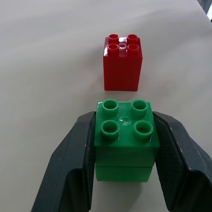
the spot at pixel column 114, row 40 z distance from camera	148 mm
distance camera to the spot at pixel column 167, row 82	170 mm
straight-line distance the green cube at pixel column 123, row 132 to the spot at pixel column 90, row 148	20 mm
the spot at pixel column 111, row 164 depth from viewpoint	88 mm
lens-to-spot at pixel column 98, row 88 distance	171 mm
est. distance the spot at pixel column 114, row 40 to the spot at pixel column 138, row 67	30 mm
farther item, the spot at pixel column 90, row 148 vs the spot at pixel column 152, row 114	The spot at pixel column 152, row 114
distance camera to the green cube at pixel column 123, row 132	81 mm
